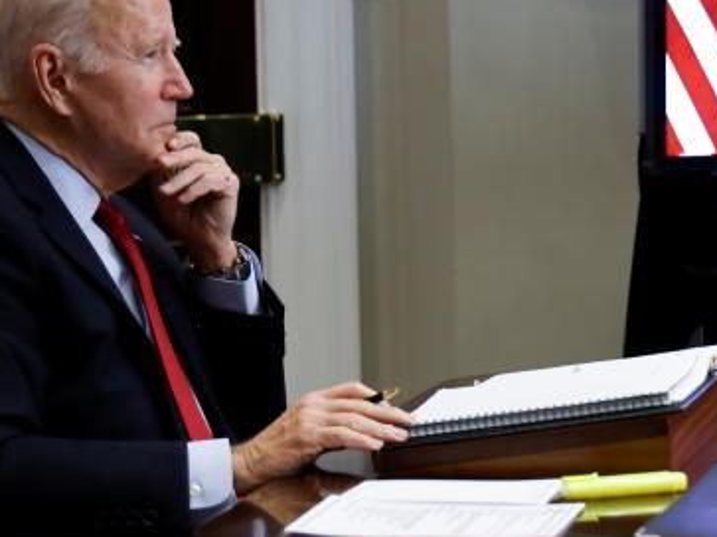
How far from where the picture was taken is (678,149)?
3.39 meters

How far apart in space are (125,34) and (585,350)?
89.3 inches

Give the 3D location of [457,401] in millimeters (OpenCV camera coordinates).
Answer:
(91, 122, 1765)

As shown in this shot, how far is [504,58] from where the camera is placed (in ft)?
12.9

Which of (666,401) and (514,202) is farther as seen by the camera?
(514,202)

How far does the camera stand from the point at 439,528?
1.41m

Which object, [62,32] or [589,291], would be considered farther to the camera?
[589,291]

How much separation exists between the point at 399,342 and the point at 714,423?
240cm

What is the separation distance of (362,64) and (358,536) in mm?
2713

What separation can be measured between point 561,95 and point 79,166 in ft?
6.93

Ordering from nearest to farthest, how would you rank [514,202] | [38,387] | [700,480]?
[700,480] < [38,387] < [514,202]

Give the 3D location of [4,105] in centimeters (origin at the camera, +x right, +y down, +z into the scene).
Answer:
(-35, -16, 197)

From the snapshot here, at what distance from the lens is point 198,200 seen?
2.08m

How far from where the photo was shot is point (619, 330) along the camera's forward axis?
404 centimetres

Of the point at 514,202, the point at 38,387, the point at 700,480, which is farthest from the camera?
the point at 514,202

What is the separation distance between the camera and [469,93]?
3952mm

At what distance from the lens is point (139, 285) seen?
194 centimetres

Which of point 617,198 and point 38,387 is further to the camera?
point 617,198

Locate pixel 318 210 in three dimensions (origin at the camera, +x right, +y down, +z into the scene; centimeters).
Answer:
(-8, -12, 396)

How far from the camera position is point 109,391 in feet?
5.91

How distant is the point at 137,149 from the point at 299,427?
45cm

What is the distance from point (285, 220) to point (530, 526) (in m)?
2.60

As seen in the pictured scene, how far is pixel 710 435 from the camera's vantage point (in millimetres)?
1708
